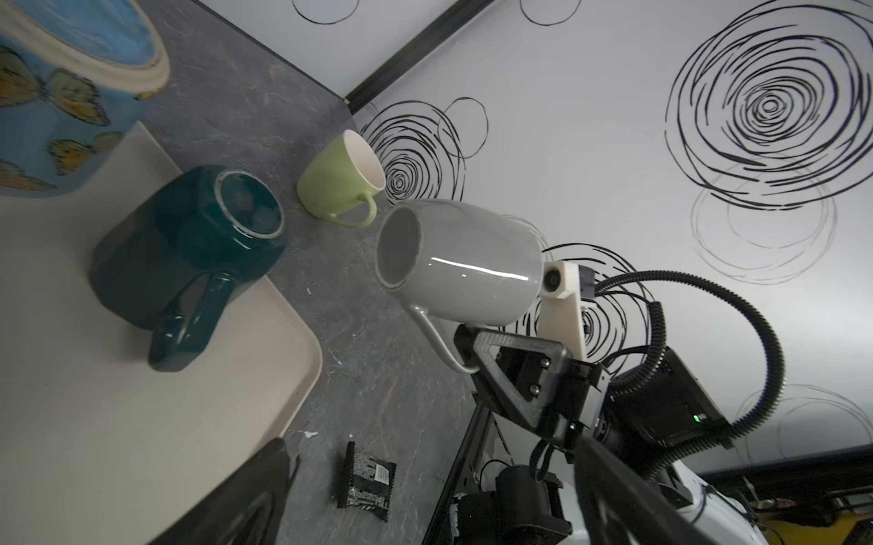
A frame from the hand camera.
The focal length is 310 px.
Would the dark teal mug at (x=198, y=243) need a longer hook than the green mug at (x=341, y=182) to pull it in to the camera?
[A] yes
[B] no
B
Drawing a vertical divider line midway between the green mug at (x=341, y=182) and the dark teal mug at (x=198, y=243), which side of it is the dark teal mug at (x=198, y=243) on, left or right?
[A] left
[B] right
A
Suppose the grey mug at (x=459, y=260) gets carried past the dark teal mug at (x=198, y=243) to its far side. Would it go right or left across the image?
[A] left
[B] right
A
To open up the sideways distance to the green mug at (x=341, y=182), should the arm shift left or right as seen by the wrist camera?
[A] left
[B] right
B
